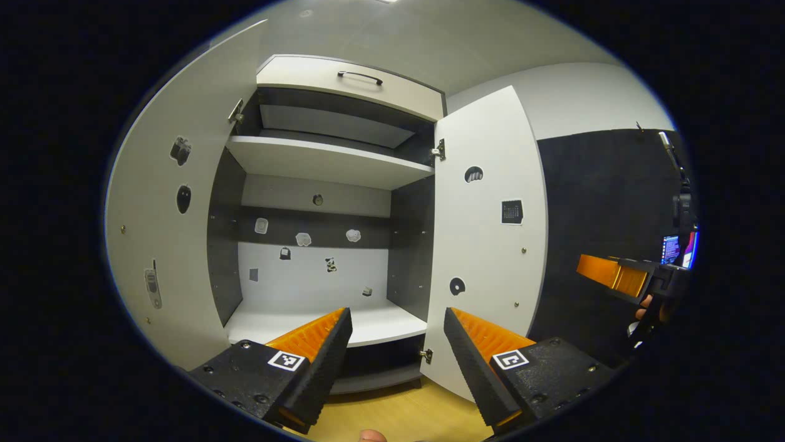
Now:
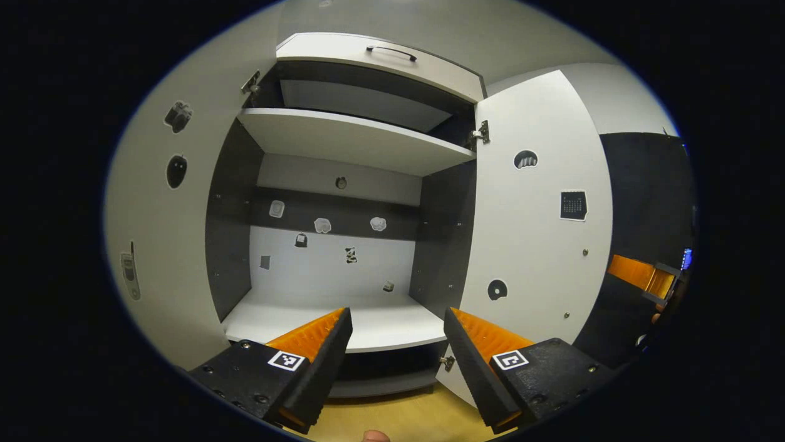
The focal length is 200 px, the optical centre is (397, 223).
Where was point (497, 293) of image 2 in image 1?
[457, 289]
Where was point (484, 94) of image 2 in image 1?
[444, 112]
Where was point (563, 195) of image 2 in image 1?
[503, 204]
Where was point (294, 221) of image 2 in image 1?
[277, 236]
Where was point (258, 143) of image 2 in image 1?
[241, 165]
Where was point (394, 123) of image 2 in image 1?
[363, 141]
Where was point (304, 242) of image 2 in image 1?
[287, 255]
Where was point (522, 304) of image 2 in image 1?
[478, 297]
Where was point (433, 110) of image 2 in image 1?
[397, 129]
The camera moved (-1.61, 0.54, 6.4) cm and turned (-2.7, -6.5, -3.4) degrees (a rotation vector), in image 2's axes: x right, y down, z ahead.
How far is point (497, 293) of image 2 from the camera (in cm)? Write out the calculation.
Same point in image 1: (457, 289)
Lens distortion: too large to triangulate
Depth ≈ 27.6 cm
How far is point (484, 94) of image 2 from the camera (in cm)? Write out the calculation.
Same point in image 1: (444, 112)
Lens distortion: too large to triangulate
Depth ≈ 36.9 cm
